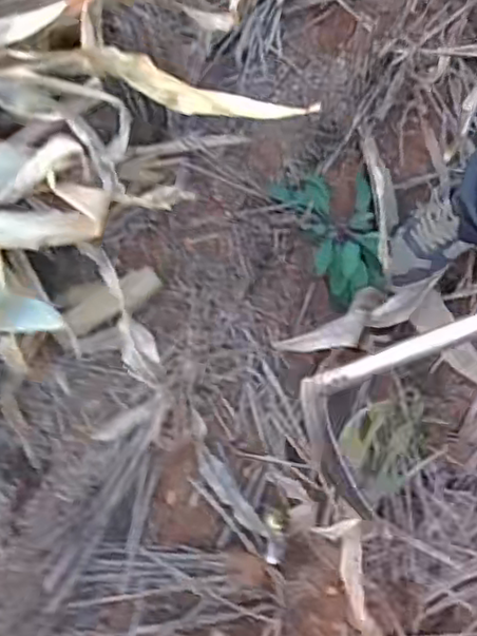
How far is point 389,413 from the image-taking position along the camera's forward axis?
3.407ft

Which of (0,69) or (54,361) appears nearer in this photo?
(0,69)

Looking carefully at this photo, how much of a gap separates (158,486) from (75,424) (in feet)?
0.54

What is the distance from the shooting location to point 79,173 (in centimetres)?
86.8

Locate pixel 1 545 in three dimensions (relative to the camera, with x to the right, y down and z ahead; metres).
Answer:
(-0.309, 0.294, 1.017)

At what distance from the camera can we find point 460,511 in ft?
3.49

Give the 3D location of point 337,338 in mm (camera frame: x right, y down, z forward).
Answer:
(146, 26, 1007)

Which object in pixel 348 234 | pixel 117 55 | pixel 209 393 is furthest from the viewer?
pixel 348 234

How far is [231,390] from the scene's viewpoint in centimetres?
102.4

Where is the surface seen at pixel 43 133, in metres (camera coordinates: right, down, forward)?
(-0.238, -0.231, 0.854)

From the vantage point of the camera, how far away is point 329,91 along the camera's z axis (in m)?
1.11

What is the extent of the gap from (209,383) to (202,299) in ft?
0.53

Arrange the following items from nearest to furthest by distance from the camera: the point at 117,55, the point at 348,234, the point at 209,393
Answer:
the point at 117,55 < the point at 209,393 < the point at 348,234

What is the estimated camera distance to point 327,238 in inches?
42.93

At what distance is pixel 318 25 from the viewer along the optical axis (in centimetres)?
116.0

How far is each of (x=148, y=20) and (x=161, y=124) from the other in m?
0.18

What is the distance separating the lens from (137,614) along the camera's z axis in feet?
3.28

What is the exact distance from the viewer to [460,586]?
101.4cm

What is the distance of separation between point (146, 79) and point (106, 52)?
0.199ft

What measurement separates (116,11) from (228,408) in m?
0.65

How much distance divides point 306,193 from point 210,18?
318 mm

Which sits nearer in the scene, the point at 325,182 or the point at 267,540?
the point at 267,540

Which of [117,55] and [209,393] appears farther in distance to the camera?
[209,393]
